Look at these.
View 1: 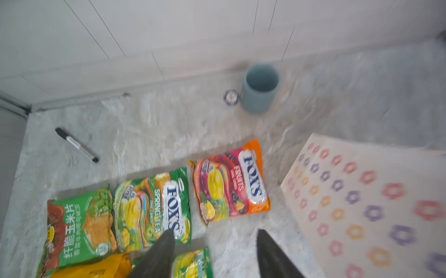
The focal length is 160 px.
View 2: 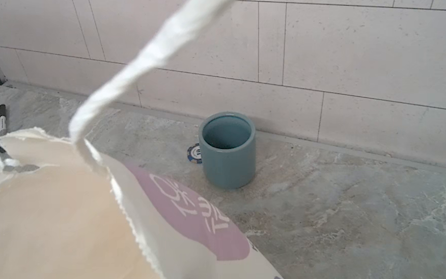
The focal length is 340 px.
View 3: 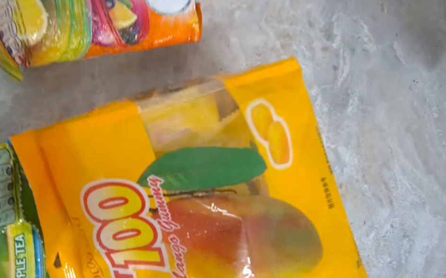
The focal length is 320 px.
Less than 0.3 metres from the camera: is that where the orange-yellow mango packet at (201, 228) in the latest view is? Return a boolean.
True

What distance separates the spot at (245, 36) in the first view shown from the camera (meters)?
It's roughly 0.359 metres from the lens.

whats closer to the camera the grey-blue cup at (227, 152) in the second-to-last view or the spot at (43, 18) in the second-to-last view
The closer one is the grey-blue cup at (227, 152) in the second-to-last view.

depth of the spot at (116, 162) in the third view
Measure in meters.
Roughly 0.134 metres from the viewpoint.

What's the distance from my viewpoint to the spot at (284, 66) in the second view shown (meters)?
It's 0.512 metres away.

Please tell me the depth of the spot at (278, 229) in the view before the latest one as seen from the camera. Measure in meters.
Roughly 0.441 metres from the viewpoint.

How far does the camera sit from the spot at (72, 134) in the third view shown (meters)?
That's 0.130 metres.

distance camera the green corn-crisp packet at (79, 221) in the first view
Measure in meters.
0.302 metres or so.

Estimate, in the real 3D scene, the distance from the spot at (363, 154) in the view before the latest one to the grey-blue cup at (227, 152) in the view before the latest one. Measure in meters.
I get 0.214 metres.

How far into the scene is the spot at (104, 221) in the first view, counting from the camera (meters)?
The depth is 0.301 metres.

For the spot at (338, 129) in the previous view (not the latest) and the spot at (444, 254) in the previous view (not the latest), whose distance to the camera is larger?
The spot at (338, 129) in the previous view (not the latest) is the farther one.

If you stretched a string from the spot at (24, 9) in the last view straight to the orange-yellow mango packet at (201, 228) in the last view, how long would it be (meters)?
~0.137 metres

